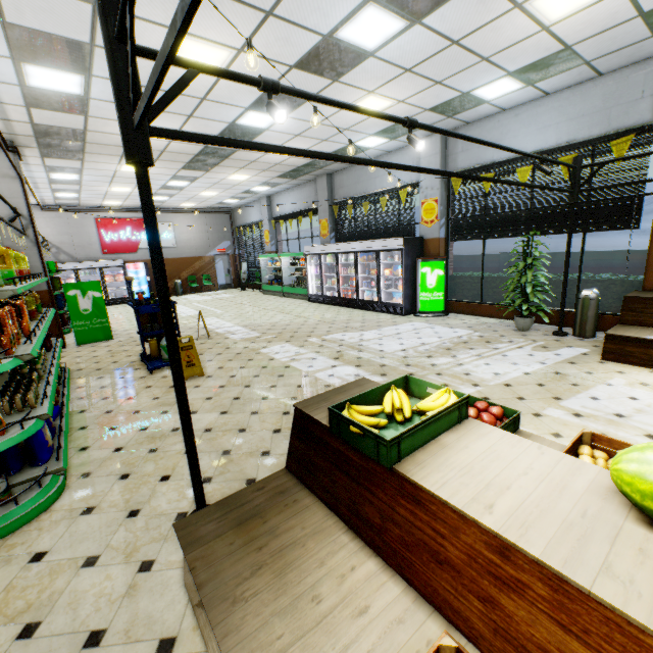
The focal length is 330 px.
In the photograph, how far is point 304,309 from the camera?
1208 centimetres

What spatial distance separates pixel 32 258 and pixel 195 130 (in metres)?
5.08

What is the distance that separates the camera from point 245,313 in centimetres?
1205

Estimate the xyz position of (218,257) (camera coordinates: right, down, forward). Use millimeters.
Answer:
(-6877, -4400, 20859)

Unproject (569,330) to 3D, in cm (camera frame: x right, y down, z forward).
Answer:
(544, 8, 730)

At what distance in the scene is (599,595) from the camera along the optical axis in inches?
40.9

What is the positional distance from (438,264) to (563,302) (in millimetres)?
3235

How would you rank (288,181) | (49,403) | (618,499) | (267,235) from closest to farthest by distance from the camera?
(618,499)
(49,403)
(288,181)
(267,235)

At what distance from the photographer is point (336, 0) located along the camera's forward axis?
3943 millimetres

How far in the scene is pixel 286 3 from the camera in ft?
12.9

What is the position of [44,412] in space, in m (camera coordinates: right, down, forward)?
(-2.70, 0.82, 3.12)

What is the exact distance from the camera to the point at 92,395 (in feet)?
17.7

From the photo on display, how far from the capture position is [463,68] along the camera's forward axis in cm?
570

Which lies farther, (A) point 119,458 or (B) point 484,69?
(B) point 484,69

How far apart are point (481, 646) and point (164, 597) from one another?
1873 mm

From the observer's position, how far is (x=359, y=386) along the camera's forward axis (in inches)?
107

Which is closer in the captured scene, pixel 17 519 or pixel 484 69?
pixel 17 519

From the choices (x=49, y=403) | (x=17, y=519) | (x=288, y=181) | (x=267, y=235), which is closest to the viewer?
(x=17, y=519)

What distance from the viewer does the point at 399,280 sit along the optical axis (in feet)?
32.9

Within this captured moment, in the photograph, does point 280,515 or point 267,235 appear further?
point 267,235

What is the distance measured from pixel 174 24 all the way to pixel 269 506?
96.5 inches

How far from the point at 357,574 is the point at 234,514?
2.86ft

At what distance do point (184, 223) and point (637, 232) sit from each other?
125 ft
